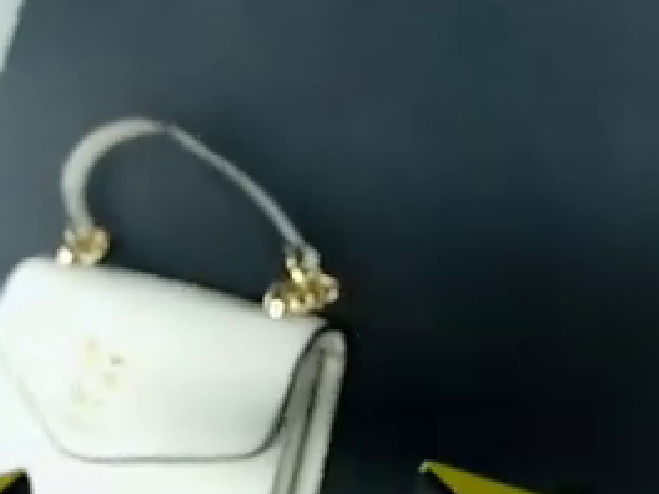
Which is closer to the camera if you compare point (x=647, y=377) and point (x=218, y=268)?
point (x=647, y=377)
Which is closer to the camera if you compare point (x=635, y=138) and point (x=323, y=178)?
point (x=635, y=138)
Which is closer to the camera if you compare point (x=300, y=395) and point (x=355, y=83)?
point (x=300, y=395)
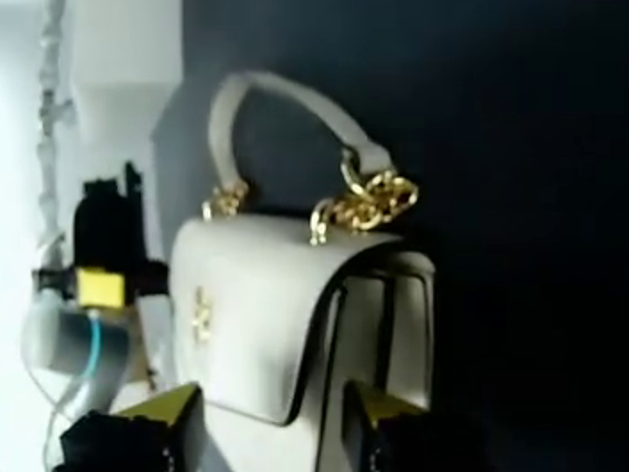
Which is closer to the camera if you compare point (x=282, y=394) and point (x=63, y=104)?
point (x=282, y=394)
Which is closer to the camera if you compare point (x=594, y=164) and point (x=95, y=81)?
point (x=594, y=164)
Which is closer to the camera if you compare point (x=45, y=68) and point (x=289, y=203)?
point (x=289, y=203)
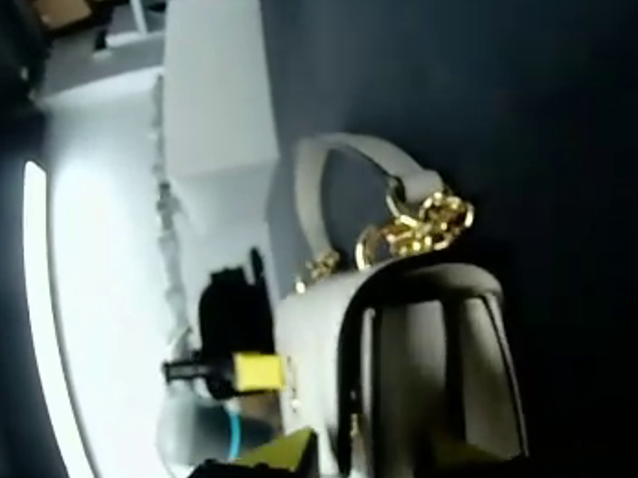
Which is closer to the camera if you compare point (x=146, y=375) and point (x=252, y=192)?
point (x=252, y=192)
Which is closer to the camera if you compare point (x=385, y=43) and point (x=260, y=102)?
point (x=385, y=43)
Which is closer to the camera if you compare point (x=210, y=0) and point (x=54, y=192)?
point (x=210, y=0)
